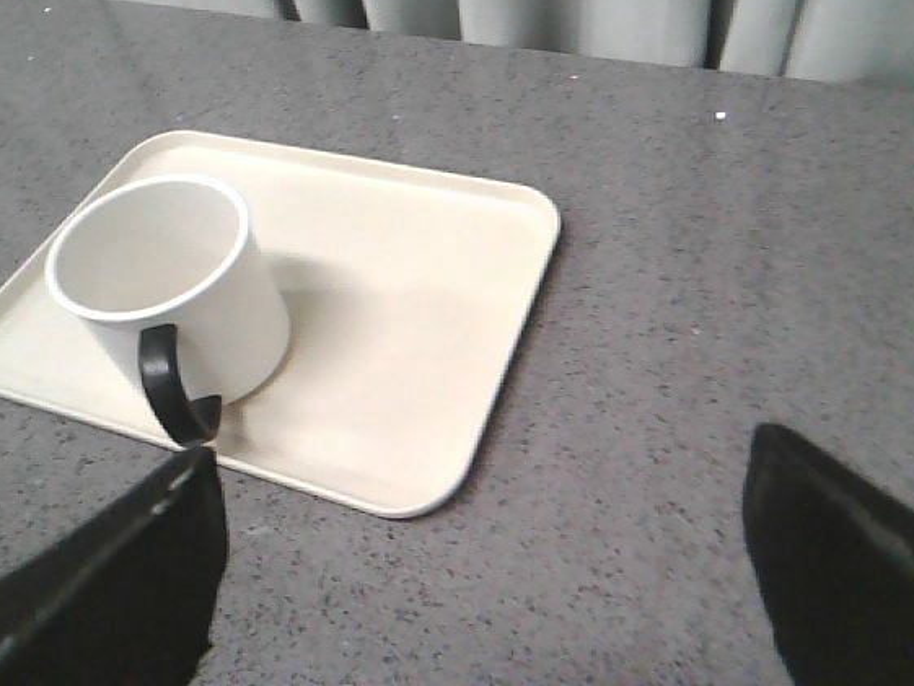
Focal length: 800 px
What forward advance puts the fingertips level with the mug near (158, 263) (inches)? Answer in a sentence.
The approach-axis offset between the TCP and the mug near (158, 263) is 12.1 in.

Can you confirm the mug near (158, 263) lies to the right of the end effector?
no

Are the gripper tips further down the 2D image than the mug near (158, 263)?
Yes.

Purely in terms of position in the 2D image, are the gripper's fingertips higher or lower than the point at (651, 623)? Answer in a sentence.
The gripper's fingertips are higher in the 2D image.

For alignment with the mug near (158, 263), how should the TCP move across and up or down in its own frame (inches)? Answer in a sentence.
The alignment correction needed for the mug near (158, 263) in the end effector's frame is 6.9 in to the left and 2.9 in down.

